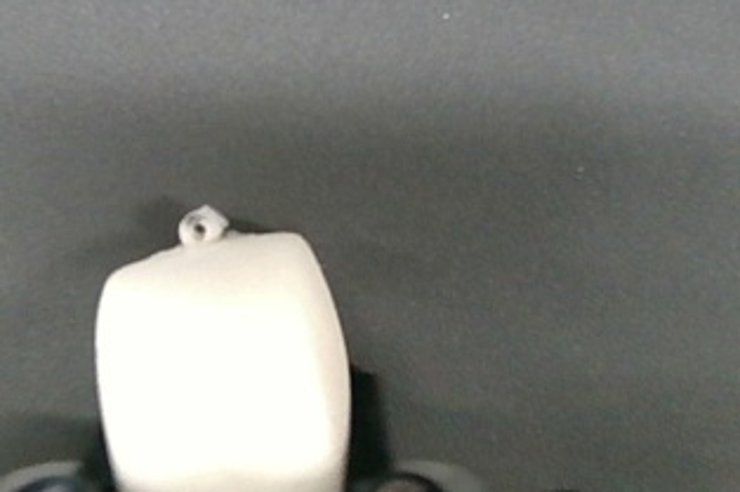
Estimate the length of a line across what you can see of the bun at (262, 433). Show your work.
Real size ~ 3.3 cm
Edges: (108, 459), (350, 419)
Size in pixels = sqrt((350 - 108)**2 + (459 - 419)**2) = 245 px
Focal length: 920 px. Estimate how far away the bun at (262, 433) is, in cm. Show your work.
Depth = focal length * real size / size in pixels = 920 * 3.3 / 245 = 12.4 cm
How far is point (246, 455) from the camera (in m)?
0.120
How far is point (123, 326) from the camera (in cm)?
12.6
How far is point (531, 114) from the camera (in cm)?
15.0
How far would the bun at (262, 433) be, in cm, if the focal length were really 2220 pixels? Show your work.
Depth = focal length * real size / size in pixels = 2220 * 3.3 / 245 = 29.9 cm
